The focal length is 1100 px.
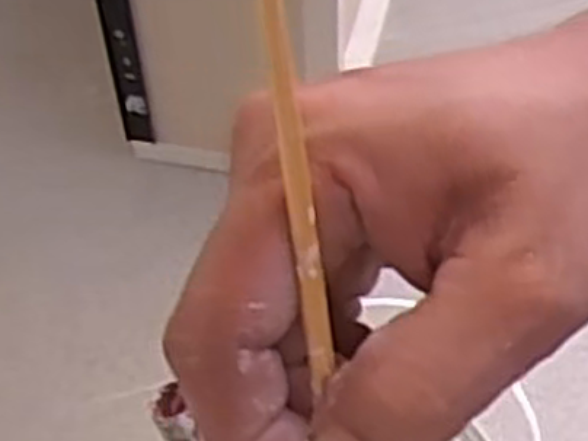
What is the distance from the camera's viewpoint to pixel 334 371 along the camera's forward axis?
22.8 cm

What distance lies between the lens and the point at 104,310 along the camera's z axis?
0.887 m

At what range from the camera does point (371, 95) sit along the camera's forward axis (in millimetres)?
225

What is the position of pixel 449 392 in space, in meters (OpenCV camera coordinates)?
(0.029, 0.032, 0.207)

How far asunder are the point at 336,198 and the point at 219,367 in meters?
0.040

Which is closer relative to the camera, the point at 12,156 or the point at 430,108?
the point at 430,108

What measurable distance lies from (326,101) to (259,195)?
0.024 metres

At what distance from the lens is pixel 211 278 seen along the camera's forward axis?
0.716 ft

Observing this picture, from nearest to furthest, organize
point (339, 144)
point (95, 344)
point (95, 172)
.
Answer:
point (339, 144) → point (95, 344) → point (95, 172)

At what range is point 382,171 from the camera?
0.710 ft

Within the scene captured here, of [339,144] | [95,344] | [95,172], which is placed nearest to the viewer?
[339,144]

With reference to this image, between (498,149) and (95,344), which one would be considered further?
(95,344)

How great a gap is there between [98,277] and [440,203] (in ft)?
2.343

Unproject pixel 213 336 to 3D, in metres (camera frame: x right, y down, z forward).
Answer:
(-0.016, 0.023, 0.216)

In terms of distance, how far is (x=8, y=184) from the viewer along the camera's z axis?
3.131ft

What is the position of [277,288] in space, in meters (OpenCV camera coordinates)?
(-0.003, 0.013, 0.215)

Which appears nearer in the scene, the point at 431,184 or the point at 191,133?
the point at 431,184

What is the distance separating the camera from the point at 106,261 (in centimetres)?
91.7

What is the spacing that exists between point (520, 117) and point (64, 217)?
0.756 metres

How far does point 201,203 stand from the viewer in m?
0.939

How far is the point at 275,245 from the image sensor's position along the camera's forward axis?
0.704ft

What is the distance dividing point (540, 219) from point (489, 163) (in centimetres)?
1.5
